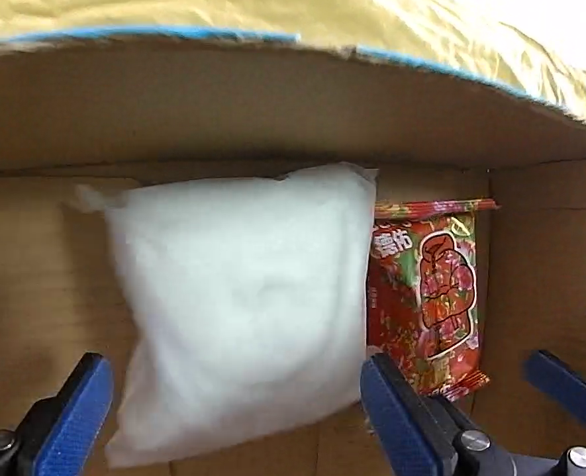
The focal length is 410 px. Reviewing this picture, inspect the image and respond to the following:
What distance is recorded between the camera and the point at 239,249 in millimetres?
129

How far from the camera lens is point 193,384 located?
0.12 metres

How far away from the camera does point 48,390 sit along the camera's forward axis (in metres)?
0.13

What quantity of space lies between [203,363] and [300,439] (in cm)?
8.8

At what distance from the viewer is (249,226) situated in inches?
5.14

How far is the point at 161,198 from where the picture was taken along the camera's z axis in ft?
0.41

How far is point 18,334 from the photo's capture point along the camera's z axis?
0.417 ft

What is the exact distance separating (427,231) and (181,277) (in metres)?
0.10

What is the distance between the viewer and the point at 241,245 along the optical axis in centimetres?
13.0

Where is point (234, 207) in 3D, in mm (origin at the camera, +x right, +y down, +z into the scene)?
(-19, -10, 130)

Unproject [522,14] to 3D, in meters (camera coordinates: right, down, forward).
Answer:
(1.091, -1.008, 1.450)

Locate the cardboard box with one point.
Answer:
[167, 108]

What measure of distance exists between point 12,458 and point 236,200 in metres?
0.10

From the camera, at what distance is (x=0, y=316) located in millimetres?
124

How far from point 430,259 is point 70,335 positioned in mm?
150
